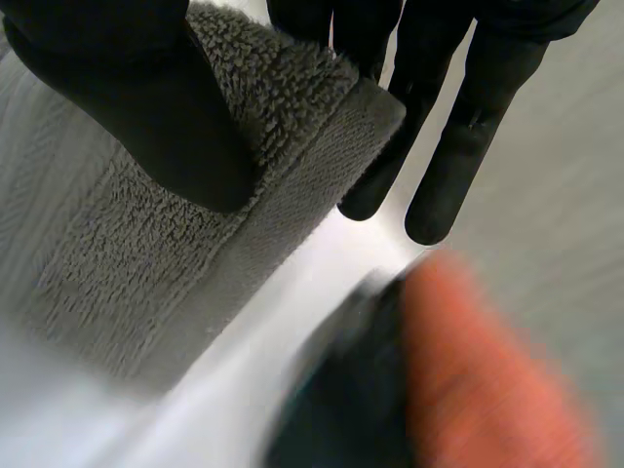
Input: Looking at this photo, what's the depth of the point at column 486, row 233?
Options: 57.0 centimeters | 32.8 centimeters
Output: 57.0 centimeters
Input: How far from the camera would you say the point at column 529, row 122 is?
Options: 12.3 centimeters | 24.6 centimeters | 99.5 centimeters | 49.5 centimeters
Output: 49.5 centimeters
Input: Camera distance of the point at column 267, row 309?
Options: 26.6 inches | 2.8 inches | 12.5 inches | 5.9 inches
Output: 12.5 inches
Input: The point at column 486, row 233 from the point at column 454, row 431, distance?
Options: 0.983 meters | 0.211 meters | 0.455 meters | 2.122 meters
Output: 0.455 meters
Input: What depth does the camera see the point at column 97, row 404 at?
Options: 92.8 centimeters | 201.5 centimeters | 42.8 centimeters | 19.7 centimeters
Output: 19.7 centimeters
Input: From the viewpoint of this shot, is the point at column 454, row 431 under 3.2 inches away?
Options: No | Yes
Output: No
